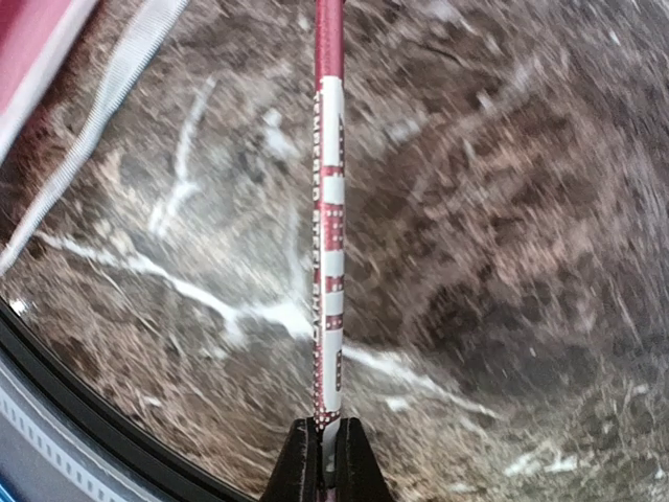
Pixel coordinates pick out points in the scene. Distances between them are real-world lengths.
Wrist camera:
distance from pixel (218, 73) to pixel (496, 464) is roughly 21.4 cm
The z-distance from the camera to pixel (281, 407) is 14.8 cm.
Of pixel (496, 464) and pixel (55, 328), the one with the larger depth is pixel (55, 328).
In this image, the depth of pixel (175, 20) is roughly 12.2 cm.
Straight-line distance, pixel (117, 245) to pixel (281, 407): 10.5 cm.
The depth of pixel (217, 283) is 14.1 cm.
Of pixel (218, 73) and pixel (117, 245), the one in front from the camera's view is pixel (218, 73).
